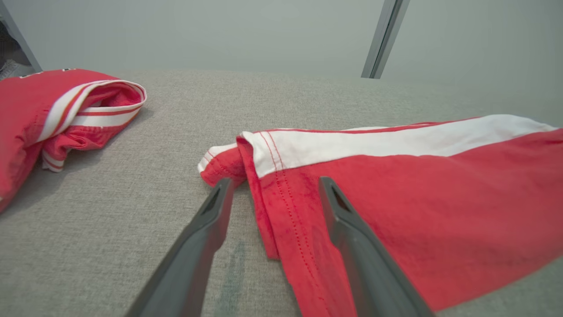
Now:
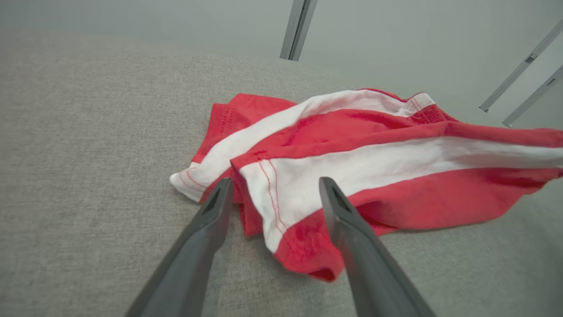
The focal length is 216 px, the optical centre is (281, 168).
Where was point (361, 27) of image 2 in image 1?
[453, 36]
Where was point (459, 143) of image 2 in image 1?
out of view
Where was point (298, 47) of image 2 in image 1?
[381, 65]
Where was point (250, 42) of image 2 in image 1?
[333, 63]
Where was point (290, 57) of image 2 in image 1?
[371, 75]
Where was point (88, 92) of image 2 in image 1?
[233, 121]
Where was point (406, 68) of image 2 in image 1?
[509, 75]
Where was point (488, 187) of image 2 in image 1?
out of view
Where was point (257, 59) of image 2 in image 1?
[352, 82]
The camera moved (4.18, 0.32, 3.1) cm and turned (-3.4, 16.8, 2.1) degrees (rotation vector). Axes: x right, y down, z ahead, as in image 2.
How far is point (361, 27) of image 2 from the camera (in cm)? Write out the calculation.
Same point in image 1: (453, 36)
Lens distortion: too large to triangulate
Depth: about 62.8 cm
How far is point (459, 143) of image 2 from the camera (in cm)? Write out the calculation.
Same point in image 1: out of view, so can't triangulate
Depth: about 17.6 cm
